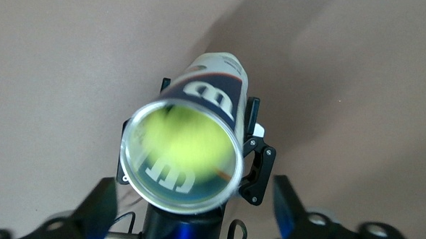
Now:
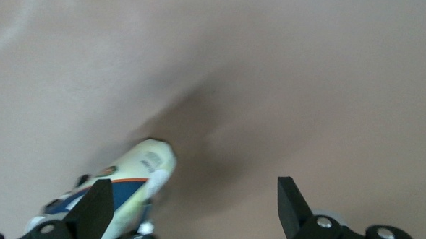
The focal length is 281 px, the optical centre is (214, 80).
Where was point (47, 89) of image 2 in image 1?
[57, 11]
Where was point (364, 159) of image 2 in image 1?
out of view
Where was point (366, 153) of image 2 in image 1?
out of view
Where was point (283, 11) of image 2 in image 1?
out of view
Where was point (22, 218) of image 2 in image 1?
[64, 194]
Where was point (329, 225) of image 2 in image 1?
on the gripper
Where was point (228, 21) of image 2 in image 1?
out of view
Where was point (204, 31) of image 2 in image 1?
out of view
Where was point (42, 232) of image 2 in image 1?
on the gripper
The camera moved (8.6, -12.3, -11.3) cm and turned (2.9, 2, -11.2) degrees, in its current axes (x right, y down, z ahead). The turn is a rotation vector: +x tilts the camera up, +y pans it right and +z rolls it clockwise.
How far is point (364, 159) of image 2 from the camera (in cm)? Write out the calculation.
Same point in image 1: out of view, so can't triangulate
Depth ≈ 44.2 cm
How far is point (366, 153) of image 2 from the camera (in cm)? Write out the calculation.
Same point in image 1: out of view, so can't triangulate
Depth ≈ 43.8 cm
